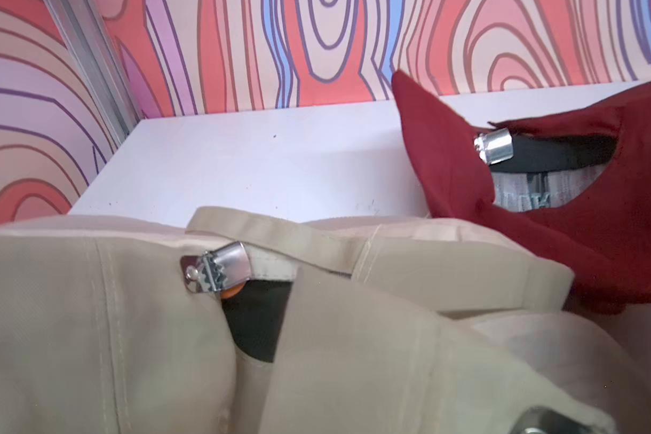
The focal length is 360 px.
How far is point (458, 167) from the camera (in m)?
0.201
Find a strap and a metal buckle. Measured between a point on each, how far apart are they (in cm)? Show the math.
Strap: pixel (305, 243), depth ≈ 16.9 cm
Metal buckle: pixel (216, 270), depth ≈ 16.0 cm
Difference across the image ≈ 4.2 cm
Depth difference = 16.9 − 16.0 = 0.9 cm
Distance = √(difference across the image² + depth difference²) = √(4.2² + 0.9²) = 4.3 cm
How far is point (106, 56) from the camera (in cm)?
41.2
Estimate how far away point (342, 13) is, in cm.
38.4
